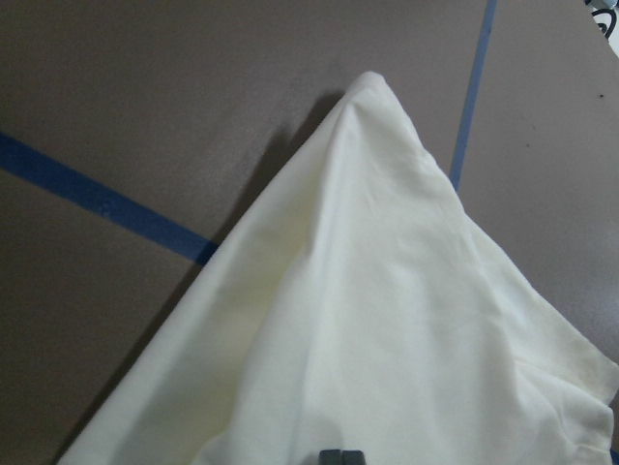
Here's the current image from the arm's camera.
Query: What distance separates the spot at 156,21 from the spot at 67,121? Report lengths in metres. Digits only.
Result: 0.053
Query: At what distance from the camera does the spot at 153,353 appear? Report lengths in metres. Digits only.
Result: 0.150
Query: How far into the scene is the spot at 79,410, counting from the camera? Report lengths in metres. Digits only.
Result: 0.139
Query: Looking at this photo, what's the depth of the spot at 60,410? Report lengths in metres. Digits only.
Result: 0.136
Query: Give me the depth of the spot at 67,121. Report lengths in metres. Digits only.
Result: 0.146
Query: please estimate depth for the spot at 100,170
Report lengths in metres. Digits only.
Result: 0.151
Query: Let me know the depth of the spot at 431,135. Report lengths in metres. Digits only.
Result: 0.264
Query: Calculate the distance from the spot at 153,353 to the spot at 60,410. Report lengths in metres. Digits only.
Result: 0.031
